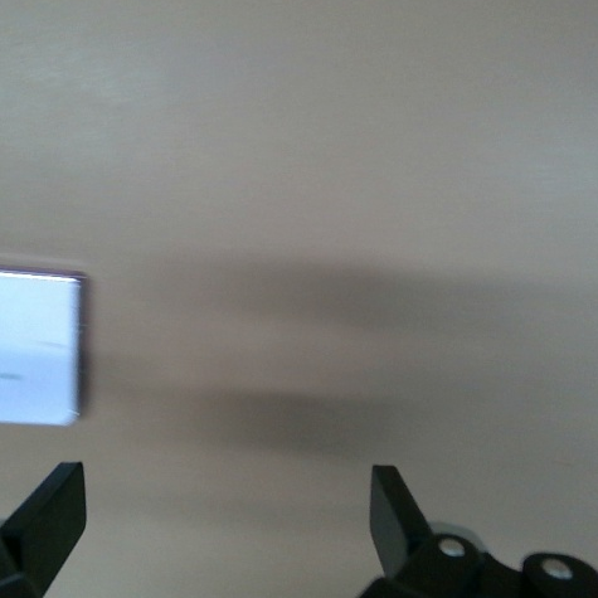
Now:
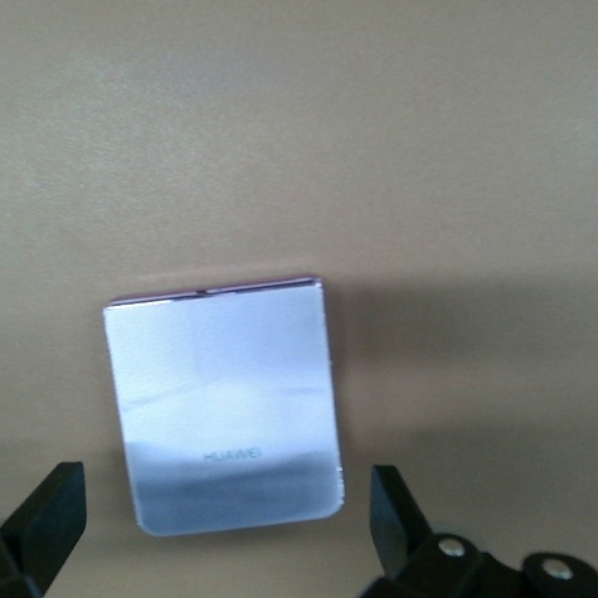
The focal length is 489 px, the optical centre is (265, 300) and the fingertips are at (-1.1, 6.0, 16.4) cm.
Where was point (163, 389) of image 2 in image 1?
out of view
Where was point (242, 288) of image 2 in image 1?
[25, 274]
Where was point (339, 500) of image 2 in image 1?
[70, 415]
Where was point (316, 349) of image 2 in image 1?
[66, 321]
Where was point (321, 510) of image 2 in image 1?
[58, 419]
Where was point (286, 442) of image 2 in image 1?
[38, 373]
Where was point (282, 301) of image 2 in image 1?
[49, 288]
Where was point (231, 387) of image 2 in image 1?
[8, 334]
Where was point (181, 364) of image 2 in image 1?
out of view
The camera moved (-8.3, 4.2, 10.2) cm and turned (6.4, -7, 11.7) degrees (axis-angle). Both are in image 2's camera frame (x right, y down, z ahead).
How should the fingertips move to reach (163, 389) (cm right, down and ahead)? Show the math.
Match in image 1: out of view, so can't triangulate
Depth by eye ≈ 16.2 cm
Right of the camera = (x - centre x) × depth / focal length = (163 - 265) × 16.2 / 489 = -3.4 cm
Down from the camera = (y - centre y) × depth / focal length = (389 - 300) × 16.2 / 489 = 2.9 cm
Offset = (right, down, depth) - fingertips = (-3.4, 2.9, 16.2) - (-1.1, 6.0, 16.4) = (-2.3, -3.1, -0.2) cm
Between the fingers? no
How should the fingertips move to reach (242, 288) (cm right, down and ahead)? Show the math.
Match in image 1: (25, 274)
Lens distortion: small
Corrected for the turn = (25, 274) rotated by (-6.4, 7, -11.7) degrees = (99, 369)
Parallax in x = 99 - 242 = -143 px
Pixels from centre = 99 - 265 = -166 px
Depth = (focal length × move right - pixels from centre × move ahead) / parallax = (489 × (-8.3) - (-166) × 10.2) / (-143) = (-4058.7 - (-1693.2)) / (-143) = -2365.5 / (-143) = 16.5 cm
Right of the camera = (x - centre x) × depth / focal length = (242 - 265) × 16.5 / 489 = -0.8 cm
Down from the camera = (y - centre y) × depth / focal length = (288 - 300) × 16.5 / 489 = -0.4 cm
Offset = (right, down, depth) - fingertips = (-0.8, -0.4, 16.5) - (-1.1, 6.0, 16.4) = (0.3, -6.4, 0.1) cm
Between the fingers? no
